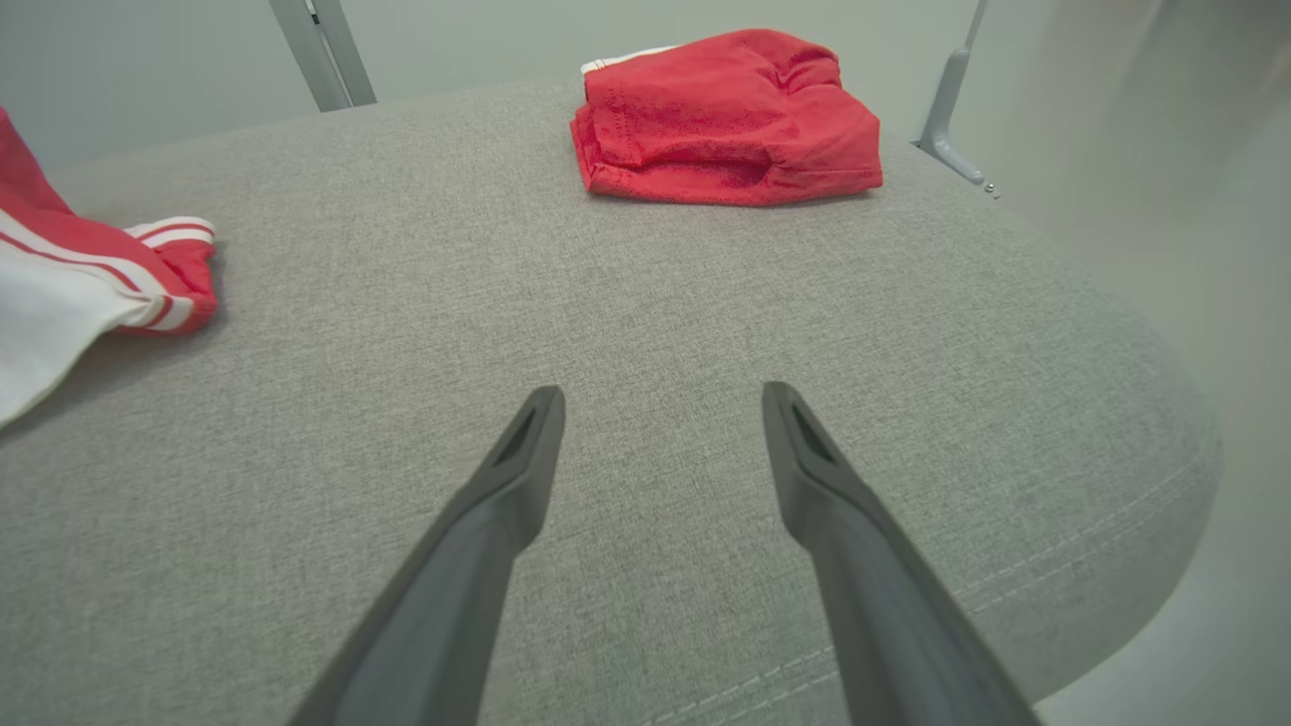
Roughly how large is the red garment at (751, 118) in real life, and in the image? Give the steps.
Physical size ≈ 16.1 cm
Opposite edges: (575, 143), (861, 103)
Size in pixels = sqrt((861 - 575)^2 + (143 - 103)^2) = 289 px
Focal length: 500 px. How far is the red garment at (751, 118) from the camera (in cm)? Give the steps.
Distance from the camera = focal length * physical size / size in pixels = 500 * 16.1 / 289 = 27.9 cm
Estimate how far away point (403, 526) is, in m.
0.16
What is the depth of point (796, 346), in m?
0.20
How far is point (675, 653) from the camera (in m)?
0.14
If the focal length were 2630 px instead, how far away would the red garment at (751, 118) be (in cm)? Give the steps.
Distance from the camera = focal length * physical size / size in pixels = 2630 * 16.1 / 289 = 146.5 cm
